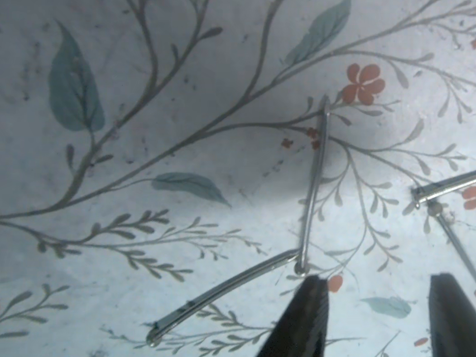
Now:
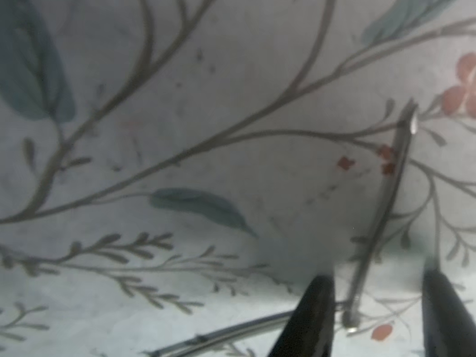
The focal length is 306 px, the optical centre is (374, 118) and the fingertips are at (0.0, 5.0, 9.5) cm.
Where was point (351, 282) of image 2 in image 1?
[300, 236]
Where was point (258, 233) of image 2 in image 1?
[231, 204]
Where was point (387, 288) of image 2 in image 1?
[332, 241]
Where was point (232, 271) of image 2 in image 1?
[213, 238]
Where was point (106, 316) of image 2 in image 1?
[115, 290]
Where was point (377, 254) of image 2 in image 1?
[319, 212]
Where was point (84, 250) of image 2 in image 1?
[102, 230]
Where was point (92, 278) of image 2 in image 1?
[106, 255]
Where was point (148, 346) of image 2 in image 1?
[148, 317]
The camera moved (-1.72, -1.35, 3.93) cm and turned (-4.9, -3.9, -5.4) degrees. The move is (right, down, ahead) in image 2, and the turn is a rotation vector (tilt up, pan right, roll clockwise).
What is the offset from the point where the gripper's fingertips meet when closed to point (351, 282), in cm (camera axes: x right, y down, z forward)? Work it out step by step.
In image 1: (300, 236)
Lens distortion: small
Without the rotation = (300, 236) rotated by (4.9, 3.9, 5.4) degrees = (314, 199)
Shift in y = 199 - 282 = -83 px
Pixels from centre = 199 - 118 = 81 px
Depth = (focal length × move down - pixels from centre × move ahead) / shift = (306 × (-1.35) - 81 × 3.93) / (-83) = (-413.1 - 318.33) / (-83) = -731.43 / (-83) = 8.8 cm
Right of the camera ≈ -0.7 cm
Down from the camera ≈ 4.4 cm
From the fingertips = (right, down, depth) - fingertips = (-0.7, 4.4, 8.8) - (0.0, 5.0, 9.5) = (-0.7, -0.6, -0.7) cm
Between the fingers? yes
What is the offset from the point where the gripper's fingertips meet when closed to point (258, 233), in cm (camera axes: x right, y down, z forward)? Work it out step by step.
In image 1: (231, 204)
Lens distortion: small
Without the rotation = (231, 204) rotated by (4.9, 3.9, 5.4) degrees = (252, 162)
Shift in y = 162 - 233 = -71 px
Pixels from centre = 162 - 118 = 44 px
Depth = (focal length × move down - pixels from centre × move ahead) / shift = (306 × (-1.35) - 44 × 3.93) / (-71) = (-413.1 - 172.92) / (-71) = -586.02 / (-71) = 8.3 cm
Right of the camera ≈ -3.1 cm
Down from the camera ≈ 2.9 cm
From the fingertips = (right, down, depth) - fingertips = (-3.1, 2.9, 8.3) - (0.0, 5.0, 9.5) = (-3.1, -2.1, -1.2) cm
Between the fingers? no
